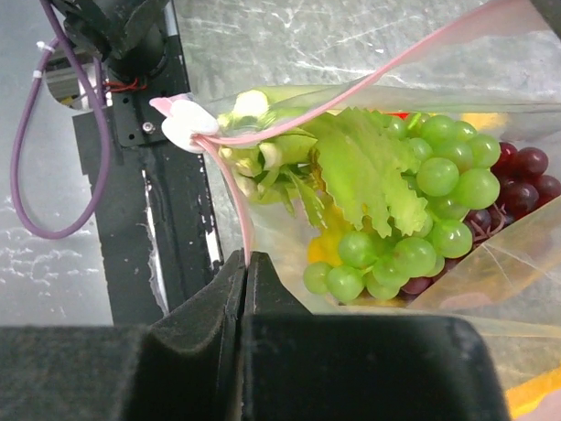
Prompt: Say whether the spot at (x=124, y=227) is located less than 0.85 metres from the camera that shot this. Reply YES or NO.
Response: YES

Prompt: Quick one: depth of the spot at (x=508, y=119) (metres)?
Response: 0.427 metres

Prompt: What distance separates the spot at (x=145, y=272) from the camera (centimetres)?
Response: 39.3 centimetres

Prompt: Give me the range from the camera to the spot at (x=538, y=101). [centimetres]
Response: 43.1 centimetres

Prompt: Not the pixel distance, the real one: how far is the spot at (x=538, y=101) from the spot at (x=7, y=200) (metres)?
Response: 0.571 metres

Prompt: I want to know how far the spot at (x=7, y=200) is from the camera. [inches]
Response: 15.7 inches

